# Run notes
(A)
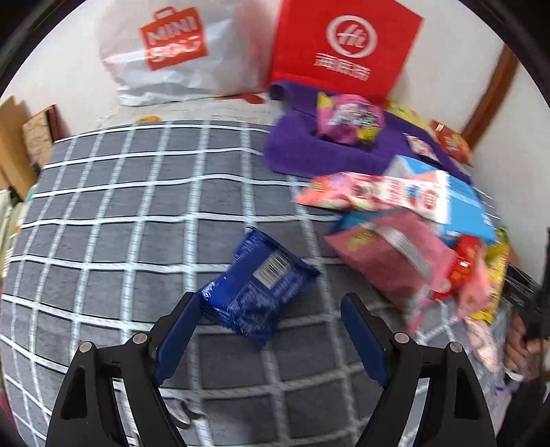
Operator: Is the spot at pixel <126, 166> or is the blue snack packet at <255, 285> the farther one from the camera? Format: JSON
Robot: {"answer": "spot at pixel <126, 166>"}
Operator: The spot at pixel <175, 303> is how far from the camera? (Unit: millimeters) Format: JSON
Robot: {"answer_mm": 112}
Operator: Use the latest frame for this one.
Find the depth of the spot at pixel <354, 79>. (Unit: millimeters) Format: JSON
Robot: {"answer_mm": 271}
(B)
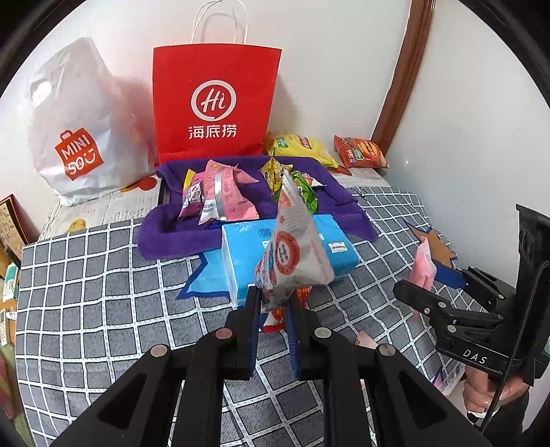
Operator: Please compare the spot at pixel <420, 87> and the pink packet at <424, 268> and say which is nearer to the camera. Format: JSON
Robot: {"answer": "pink packet at <424, 268>"}
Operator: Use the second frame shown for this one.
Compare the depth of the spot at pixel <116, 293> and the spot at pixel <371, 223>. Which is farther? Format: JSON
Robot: {"answer": "spot at pixel <371, 223>"}
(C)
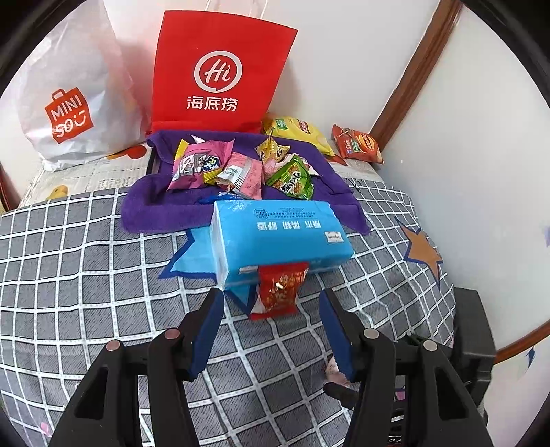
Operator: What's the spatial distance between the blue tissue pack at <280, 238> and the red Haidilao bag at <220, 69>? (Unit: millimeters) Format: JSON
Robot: {"answer_mm": 308}
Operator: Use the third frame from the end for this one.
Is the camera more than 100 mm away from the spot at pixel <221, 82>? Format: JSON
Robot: {"answer": true}
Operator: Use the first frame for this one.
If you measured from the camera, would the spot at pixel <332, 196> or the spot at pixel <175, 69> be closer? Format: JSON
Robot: {"answer": "spot at pixel <332, 196>"}
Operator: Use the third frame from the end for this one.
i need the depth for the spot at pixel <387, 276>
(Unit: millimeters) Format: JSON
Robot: {"answer_mm": 119}
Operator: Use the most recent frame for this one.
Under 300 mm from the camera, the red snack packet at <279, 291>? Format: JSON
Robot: {"answer": true}
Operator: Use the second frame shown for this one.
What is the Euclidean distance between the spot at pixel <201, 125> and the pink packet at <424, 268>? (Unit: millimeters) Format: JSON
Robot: {"answer_mm": 412}
